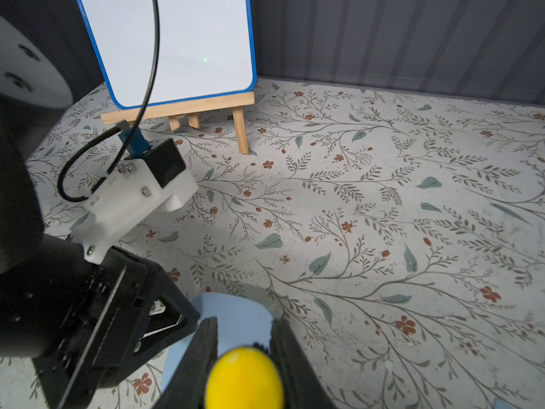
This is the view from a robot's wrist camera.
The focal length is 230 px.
Input: Does the camera see the spot at pixel column 268, row 236 at a greater distance than the spot at pixel column 326, row 118? (Y/N)
Output: N.
Input: How far into the scene is the spot at pixel column 159, row 381, counting from the camera in inches? Use a full sentence.
Output: The z-distance from the camera to the spot at pixel column 159, row 381 is 8.0 inches.
Input: For the spot at pixel column 350, row 213 and the spot at pixel column 161, row 155, whose distance to the camera is larger? Use a full sentence.
Output: Comparing the spot at pixel column 350, row 213 with the spot at pixel column 161, row 155, the object at greater depth is the spot at pixel column 350, row 213.
Input: What's the range from the camera to the spot at pixel column 373, row 264 in inches? Use a full sentence.
Output: The z-distance from the camera to the spot at pixel column 373, row 264 is 10.7 inches.
